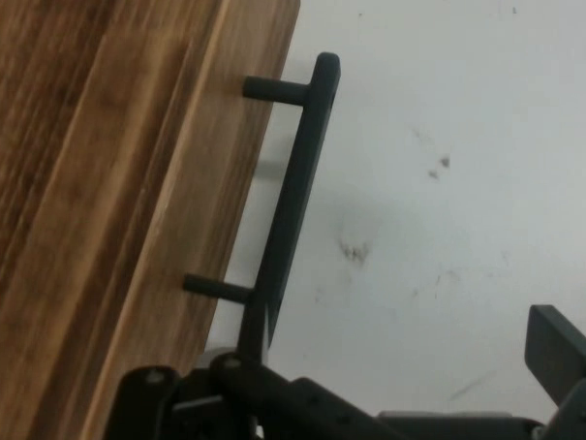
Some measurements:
Question: Checking: how far is the point at column 350, row 325 from my camera right now (inches)? Format: JSON
Answer: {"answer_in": 14.7}

Question: Looking at this photo, would you say the point at column 386, row 333 is nearer to the camera than the point at column 476, row 7? Format: JSON
Answer: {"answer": true}

Question: Which one is more distant from the lens: the point at column 492, row 349 or the point at column 115, row 7? Format: JSON
Answer: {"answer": "point at column 492, row 349"}

Question: How far is the point at column 308, row 155 from where the picture was taken (inches)? Format: JSON
Answer: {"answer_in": 13.2}

